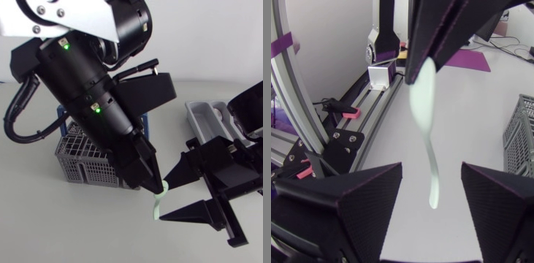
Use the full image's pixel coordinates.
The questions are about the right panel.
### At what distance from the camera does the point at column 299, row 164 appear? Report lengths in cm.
25.6 cm

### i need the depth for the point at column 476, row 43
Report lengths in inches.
33.5 in

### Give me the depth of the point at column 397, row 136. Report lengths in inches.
14.5 in

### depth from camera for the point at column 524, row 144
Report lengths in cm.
21.8 cm

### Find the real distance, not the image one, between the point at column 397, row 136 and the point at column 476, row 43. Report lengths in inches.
34.1 in

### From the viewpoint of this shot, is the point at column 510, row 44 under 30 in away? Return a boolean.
False

